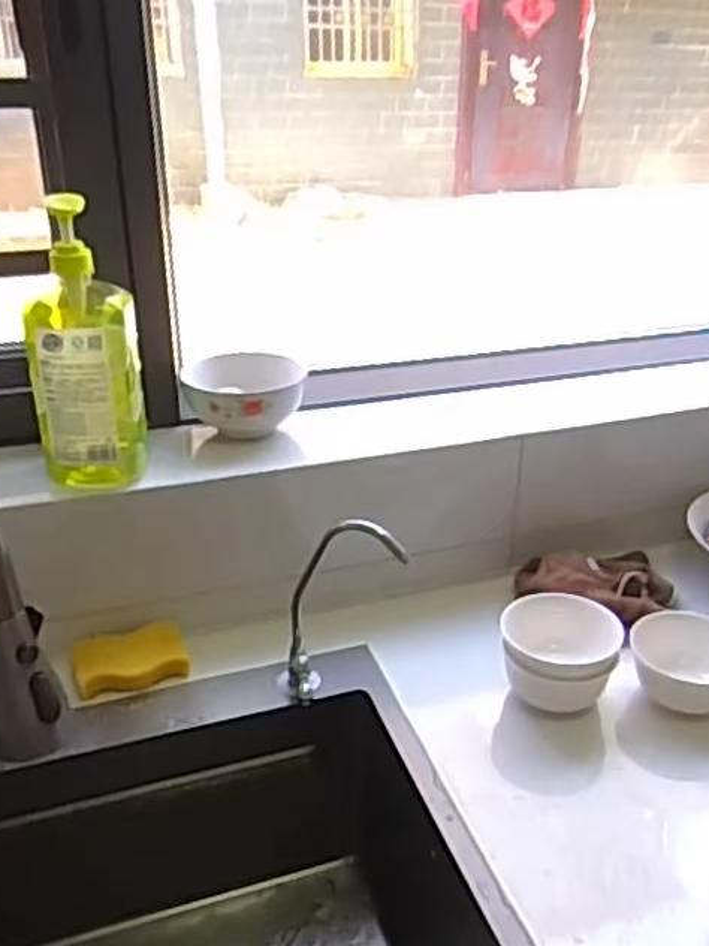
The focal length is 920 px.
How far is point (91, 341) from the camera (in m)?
0.84
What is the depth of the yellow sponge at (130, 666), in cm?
92.4
